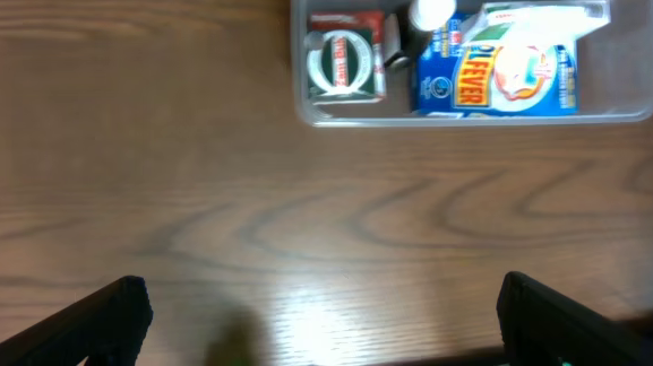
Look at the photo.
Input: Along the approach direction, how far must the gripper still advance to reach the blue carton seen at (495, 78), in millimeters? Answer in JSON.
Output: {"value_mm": 307}
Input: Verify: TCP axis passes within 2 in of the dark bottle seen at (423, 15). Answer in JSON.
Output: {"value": false}
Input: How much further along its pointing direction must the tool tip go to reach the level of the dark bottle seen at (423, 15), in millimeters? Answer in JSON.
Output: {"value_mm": 239}
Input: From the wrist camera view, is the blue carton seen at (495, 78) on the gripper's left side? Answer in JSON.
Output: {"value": false}
